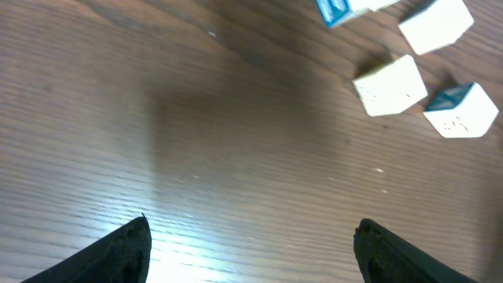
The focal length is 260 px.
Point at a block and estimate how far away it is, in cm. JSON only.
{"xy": [461, 111], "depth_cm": 19.2}
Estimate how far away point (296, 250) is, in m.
0.188
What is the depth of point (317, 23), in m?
0.192
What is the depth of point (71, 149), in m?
0.151
